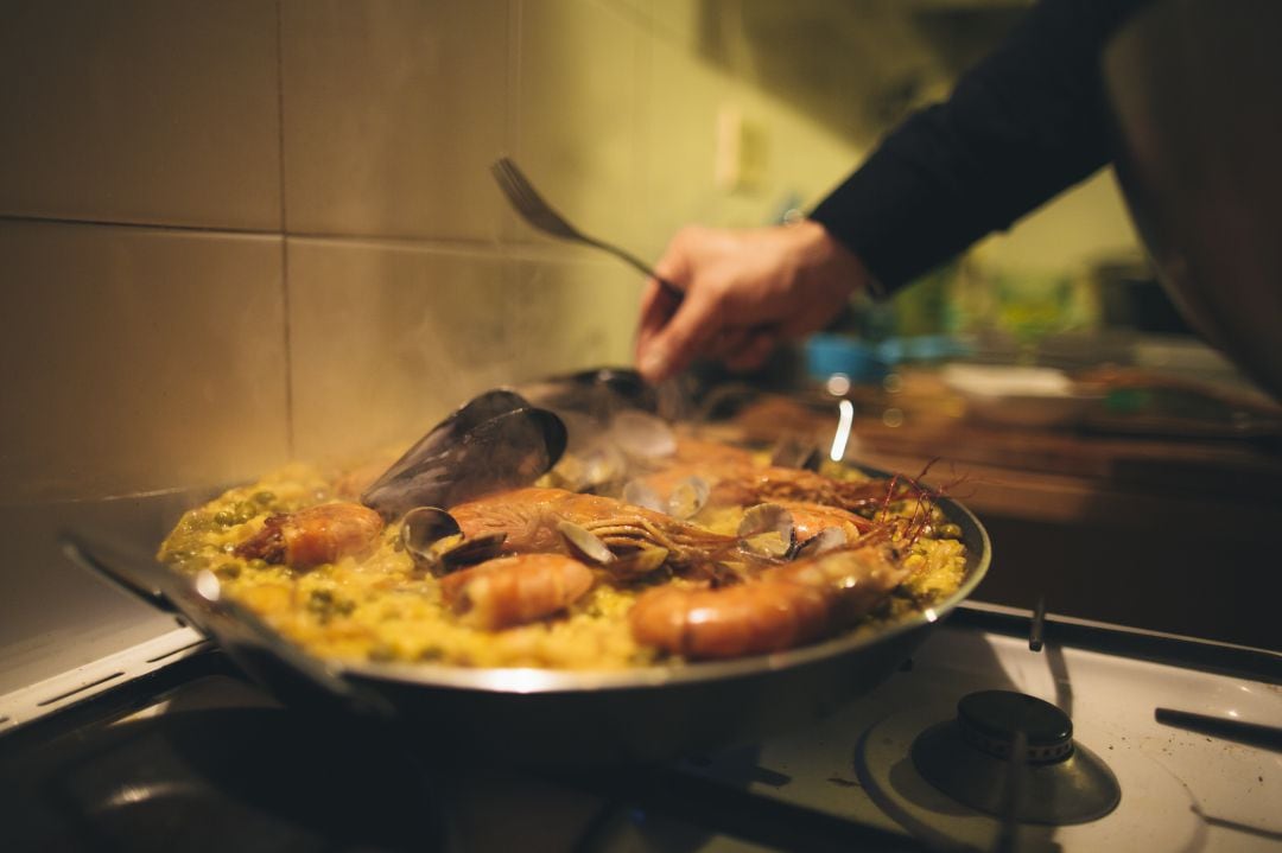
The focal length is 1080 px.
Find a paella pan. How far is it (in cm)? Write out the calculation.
Location: (570, 583)
Opposite edges: (82, 558), (979, 577)
Apparent size = √((979 - 82)² + (577 - 558)²) = 897 px
Actual size ≈ 28.4 cm
Depth = focal length · actual size / apparent size = 1080 · 28.4 / 897 = 34.2 cm
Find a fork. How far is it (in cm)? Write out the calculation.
Location: (559, 222)
Opposite edges: (490, 171), (679, 299)
Apparent size = √((679 - 490)² + (299 - 171)²) = 228 px
Actual size ≈ 11.1 cm
Depth = focal length · actual size / apparent size = 1080 · 11.1 / 228 = 52.6 cm
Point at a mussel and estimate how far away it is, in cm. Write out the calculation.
Location: (470, 456)
Opposite edges: (363, 502), (558, 418)
Apparent size = √((558 - 363)² + (502 - 418)²) = 212 px
Actual size ≈ 8.1 cm
Depth = focal length · actual size / apparent size = 1080 · 8.1 / 212 = 41.3 cm
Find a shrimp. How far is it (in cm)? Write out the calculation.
Location: (586, 513)
Opposite edges: (450, 510), (737, 541)
Apparent size = √((737 - 450)² + (541 - 510)²) = 289 px
Actual size ≈ 10.2 cm
Depth = focal length · actual size / apparent size = 1080 · 10.2 / 289 = 38.1 cm
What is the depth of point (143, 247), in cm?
40.1
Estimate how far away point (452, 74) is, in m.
0.550
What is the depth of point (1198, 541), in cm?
54.0
